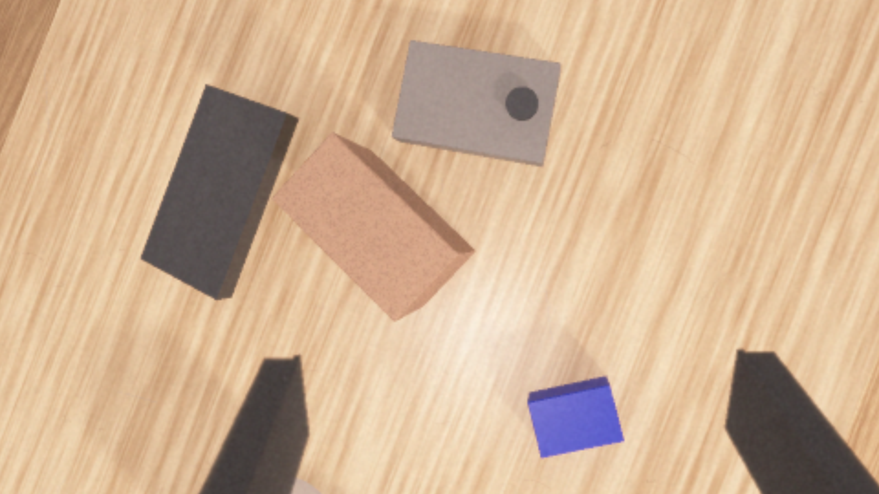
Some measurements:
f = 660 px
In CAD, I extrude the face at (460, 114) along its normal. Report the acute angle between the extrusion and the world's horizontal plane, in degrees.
90
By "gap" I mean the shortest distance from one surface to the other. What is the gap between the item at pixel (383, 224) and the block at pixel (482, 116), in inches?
0.6
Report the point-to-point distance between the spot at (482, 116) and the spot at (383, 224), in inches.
3.5
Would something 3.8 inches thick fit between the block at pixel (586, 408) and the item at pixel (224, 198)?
yes
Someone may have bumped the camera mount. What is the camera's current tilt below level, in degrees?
80
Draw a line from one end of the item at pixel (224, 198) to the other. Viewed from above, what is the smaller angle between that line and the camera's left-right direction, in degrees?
69
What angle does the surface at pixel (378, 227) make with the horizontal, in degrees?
0
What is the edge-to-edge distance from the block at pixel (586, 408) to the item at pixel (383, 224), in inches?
3.0
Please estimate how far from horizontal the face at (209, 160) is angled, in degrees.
16
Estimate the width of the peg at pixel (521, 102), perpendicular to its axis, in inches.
0.7
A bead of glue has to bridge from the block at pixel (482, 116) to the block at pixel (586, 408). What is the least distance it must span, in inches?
4.8
